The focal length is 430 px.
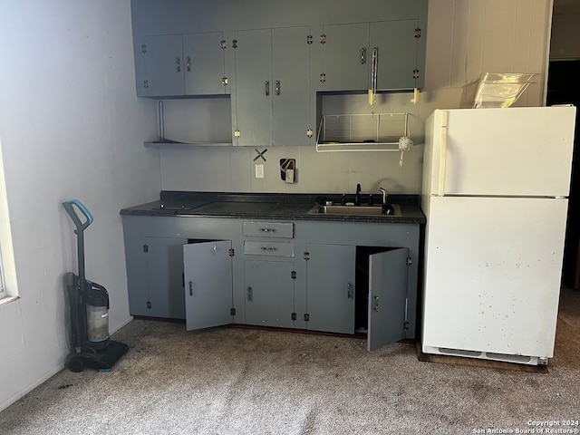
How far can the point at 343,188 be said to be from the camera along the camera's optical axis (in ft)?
11.4

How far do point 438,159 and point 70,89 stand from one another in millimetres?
2284

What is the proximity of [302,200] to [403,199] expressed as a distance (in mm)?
808

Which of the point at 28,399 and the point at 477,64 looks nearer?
the point at 28,399

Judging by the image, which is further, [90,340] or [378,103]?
[378,103]

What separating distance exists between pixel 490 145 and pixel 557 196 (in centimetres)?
47

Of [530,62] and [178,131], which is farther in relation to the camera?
[178,131]

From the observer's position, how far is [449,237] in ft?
8.49

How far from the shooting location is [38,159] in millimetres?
2447

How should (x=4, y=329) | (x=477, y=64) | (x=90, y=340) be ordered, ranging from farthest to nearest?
(x=477, y=64) → (x=90, y=340) → (x=4, y=329)

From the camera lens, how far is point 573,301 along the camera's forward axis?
377 centimetres

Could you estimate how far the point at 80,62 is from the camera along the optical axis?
109 inches

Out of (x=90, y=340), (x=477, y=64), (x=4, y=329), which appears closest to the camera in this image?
(x=4, y=329)

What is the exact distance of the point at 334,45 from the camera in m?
3.01

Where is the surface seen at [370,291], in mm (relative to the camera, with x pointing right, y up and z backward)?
(506, -466, -2727)

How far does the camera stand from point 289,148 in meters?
3.51

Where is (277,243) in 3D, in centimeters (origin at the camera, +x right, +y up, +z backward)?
(-9, -18, -305)

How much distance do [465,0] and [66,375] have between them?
3.67 metres

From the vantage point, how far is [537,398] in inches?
91.3

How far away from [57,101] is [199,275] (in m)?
1.42

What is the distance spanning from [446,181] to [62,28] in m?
2.47

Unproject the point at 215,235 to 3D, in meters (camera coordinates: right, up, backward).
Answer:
(-0.54, -0.13, -3.14)

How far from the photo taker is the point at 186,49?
3.24 m
